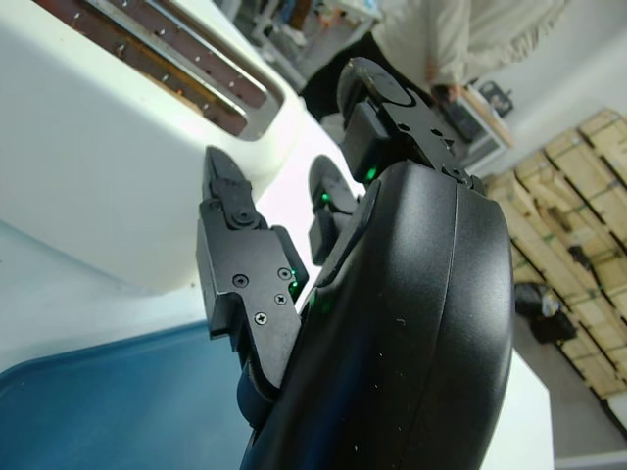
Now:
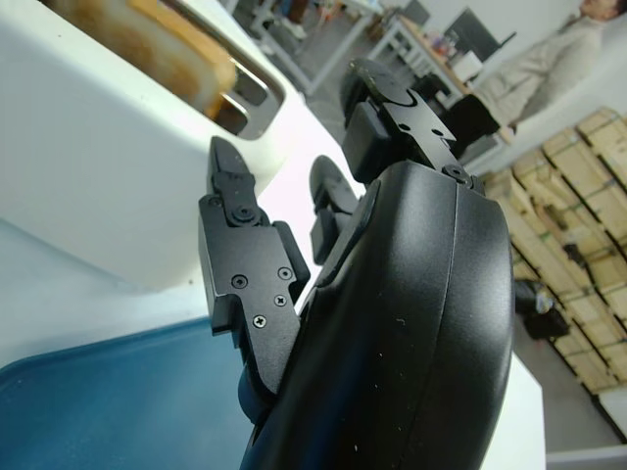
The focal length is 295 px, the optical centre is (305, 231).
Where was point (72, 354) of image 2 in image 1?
[73, 357]
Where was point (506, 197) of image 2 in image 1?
[509, 199]
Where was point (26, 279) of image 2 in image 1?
[29, 282]
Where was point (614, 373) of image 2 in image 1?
[623, 377]
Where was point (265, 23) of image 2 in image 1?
[265, 31]
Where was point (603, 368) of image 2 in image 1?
[612, 372]
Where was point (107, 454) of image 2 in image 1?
[108, 458]
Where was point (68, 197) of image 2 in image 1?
[69, 200]
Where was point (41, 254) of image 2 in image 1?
[44, 257]
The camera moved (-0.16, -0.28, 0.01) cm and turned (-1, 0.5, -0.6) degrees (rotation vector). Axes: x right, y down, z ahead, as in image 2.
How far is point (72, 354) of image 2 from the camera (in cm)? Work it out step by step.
Same point in image 1: (73, 357)
Lens distortion: small
Without the rotation = (73, 357) rotated by (1, -0.5, 0.6) degrees = (69, 349)
Parallax in y = 349 - 354 = -5 px, too small to triangulate
Depth ~ 17.9 cm
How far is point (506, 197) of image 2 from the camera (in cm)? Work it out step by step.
Same point in image 1: (509, 199)
Lens distortion: small
Without the rotation = (509, 199) rotated by (1, -0.5, 0.6) degrees = (506, 196)
Parallax in y = 196 - 197 = -1 px, too small to triangulate
Depth ~ 284.3 cm
